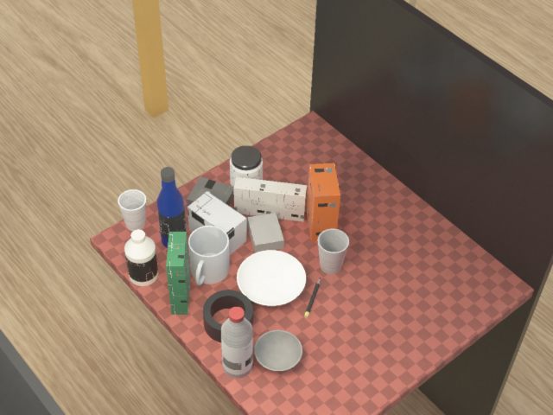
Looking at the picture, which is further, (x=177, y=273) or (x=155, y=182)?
(x=155, y=182)

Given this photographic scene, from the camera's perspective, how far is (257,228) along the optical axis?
218.3cm

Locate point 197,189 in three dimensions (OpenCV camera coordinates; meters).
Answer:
(-0.191, -0.043, 2.261)

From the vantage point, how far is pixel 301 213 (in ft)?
7.271

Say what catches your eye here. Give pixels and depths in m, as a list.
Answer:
- bowl [271, 277]: 2.123 m
- bottle [170, 206]: 2.068 m

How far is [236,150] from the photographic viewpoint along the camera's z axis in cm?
225.5

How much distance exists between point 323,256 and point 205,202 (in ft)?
0.999

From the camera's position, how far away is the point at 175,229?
2.125 metres

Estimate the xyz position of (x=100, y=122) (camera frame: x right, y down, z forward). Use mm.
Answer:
(-661, -320, 3516)

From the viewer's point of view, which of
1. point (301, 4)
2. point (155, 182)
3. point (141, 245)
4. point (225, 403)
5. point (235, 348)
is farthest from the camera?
point (301, 4)

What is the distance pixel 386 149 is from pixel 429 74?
0.312m

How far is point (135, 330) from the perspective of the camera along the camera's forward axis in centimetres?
290.8

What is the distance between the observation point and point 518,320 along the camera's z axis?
222.7cm

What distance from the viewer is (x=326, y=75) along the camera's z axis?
236.4 centimetres

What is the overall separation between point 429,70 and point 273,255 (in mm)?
540

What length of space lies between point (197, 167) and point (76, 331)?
78.4 cm

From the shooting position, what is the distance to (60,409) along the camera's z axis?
1.667 meters

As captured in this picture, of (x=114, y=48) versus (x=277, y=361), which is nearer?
(x=277, y=361)
